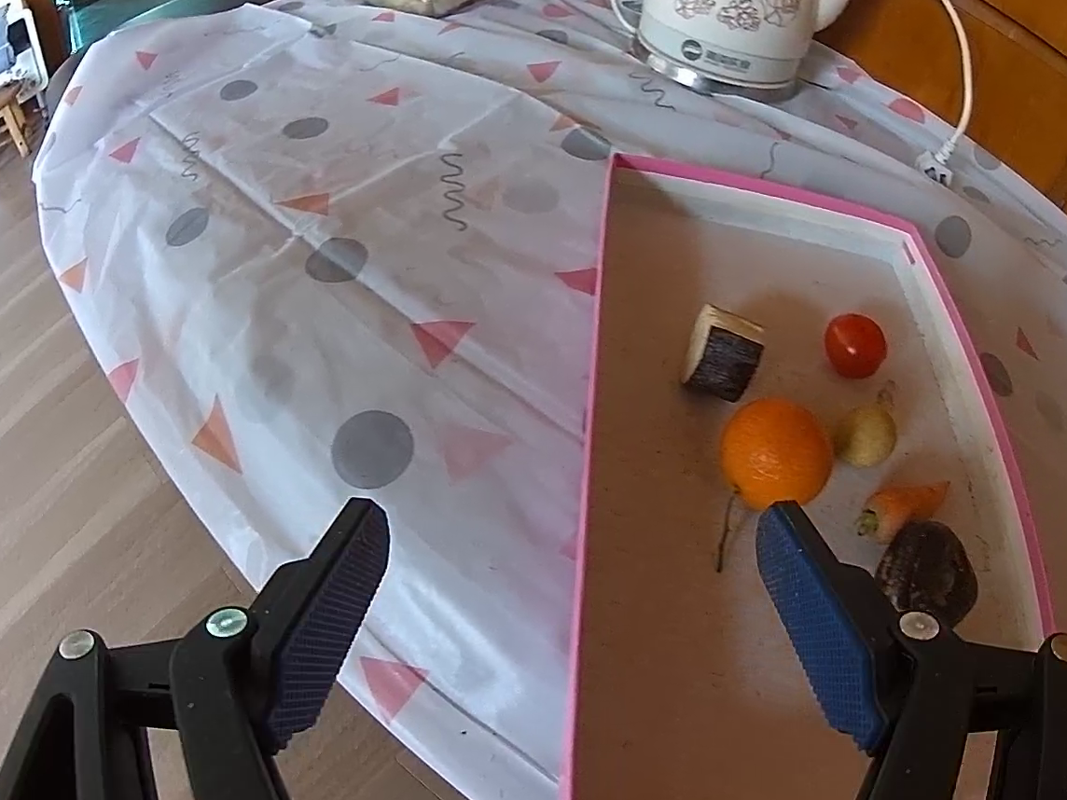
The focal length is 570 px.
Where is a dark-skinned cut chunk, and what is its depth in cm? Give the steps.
Location: (723, 351)
Edge pixels: (709, 395), (736, 316)
Apparent size = sqrt((736 - 709)**2 + (395 - 316)**2) = 83 px
Real size ~ 3.2 cm
Distance from the camera = focal length * real size / apparent size = 570 * 3.2 / 83 = 22.0 cm
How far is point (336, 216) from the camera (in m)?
0.27
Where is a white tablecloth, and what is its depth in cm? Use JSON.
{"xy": [278, 148], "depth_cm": 31.1}
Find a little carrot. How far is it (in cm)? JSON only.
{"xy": [903, 504], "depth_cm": 18.5}
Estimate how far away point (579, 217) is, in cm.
29.9
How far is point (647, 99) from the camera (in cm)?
39.2
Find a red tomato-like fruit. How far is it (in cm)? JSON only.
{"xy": [853, 346], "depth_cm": 23.5}
